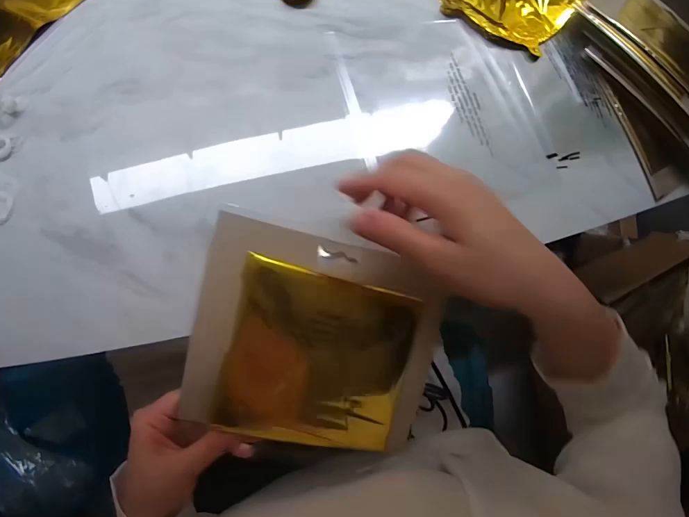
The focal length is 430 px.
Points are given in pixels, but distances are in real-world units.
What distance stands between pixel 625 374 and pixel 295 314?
261 mm

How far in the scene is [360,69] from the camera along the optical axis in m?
0.37

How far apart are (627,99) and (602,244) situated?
2.305 feet

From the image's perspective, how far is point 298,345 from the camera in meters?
0.31

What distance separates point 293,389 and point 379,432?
3.19 inches

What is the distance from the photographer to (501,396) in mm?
655

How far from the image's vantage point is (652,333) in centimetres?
77.9

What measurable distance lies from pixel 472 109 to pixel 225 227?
251 mm

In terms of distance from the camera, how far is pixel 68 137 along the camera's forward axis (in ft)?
1.06

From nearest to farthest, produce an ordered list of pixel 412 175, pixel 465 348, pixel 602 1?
pixel 412 175 < pixel 602 1 < pixel 465 348

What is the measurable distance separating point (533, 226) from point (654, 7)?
15.74 inches

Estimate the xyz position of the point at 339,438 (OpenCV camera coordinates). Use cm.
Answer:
(-0.3, 14.3, 32.0)

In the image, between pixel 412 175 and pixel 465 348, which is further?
pixel 465 348

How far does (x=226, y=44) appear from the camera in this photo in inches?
13.77

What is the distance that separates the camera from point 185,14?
351 millimetres

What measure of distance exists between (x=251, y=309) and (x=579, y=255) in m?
0.99

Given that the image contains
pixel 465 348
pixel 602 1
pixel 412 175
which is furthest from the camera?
pixel 465 348

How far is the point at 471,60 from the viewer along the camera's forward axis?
38.5 centimetres

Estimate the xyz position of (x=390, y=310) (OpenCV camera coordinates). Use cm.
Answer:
(3.5, 4.0, 32.7)

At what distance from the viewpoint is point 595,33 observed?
15.62 inches

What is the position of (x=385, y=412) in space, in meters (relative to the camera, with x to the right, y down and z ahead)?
(0.033, 0.125, 0.331)
